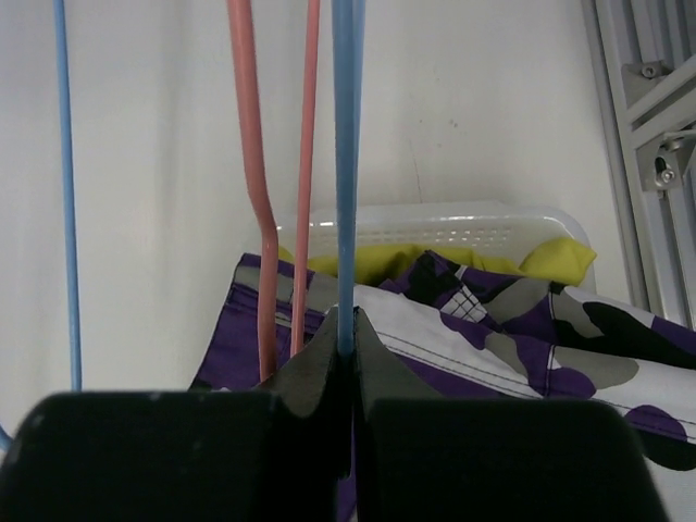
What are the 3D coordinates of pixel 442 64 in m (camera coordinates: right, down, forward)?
(0.094, -0.210, 0.444)

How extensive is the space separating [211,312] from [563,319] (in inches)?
12.83

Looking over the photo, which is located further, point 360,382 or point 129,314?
point 129,314

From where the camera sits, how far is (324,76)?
0.454 m

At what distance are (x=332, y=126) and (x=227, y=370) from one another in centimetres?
29.4

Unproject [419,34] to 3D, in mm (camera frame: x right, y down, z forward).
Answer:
(71, -245, 450)

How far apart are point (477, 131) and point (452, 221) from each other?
0.164m

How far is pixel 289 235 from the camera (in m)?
0.334

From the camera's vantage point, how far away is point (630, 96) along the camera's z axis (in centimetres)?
37.9

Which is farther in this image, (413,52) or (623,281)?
(413,52)

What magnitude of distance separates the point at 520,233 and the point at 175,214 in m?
0.342

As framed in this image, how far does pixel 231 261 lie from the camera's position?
1.443 ft

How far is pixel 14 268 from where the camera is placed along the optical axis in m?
0.460

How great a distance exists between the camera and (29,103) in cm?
48.0

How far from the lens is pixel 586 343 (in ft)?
0.836

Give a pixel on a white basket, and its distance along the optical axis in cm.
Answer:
(434, 225), 31.9 cm

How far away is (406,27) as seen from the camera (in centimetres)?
45.2

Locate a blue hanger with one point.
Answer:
[346,163]
